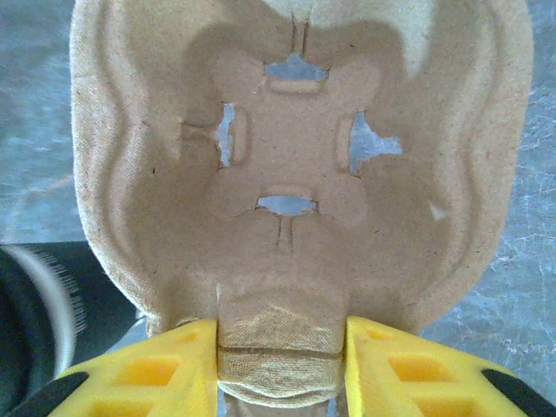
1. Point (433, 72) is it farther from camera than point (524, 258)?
nope
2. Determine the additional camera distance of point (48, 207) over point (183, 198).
Roughly 6.1 inches farther from the camera.
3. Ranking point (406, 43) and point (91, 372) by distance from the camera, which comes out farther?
Point (406, 43), by depth.
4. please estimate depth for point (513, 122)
3.1 inches or so.
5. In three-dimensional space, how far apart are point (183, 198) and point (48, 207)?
It's about 8.5 inches.
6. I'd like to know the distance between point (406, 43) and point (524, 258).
6.7 inches or so.
